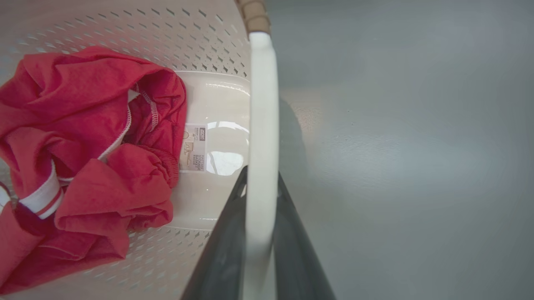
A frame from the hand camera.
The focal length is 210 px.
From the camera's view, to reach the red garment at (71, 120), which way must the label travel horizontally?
left
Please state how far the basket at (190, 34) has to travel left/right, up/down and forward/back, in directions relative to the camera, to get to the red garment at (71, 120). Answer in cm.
left by 10.5; down by 8.0; back by 0.8
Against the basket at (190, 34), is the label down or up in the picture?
down
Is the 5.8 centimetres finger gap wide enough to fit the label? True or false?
true
